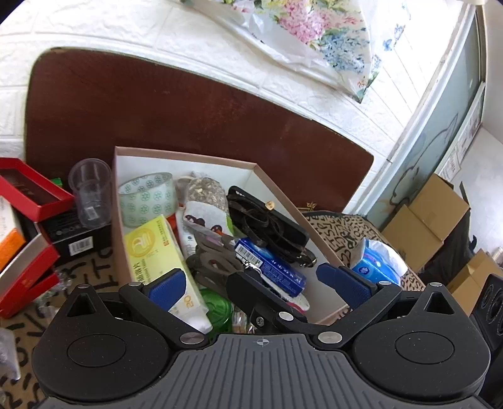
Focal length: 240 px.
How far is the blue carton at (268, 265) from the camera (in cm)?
31.9
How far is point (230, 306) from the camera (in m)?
0.216
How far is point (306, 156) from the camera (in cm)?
52.0
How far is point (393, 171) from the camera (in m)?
0.889
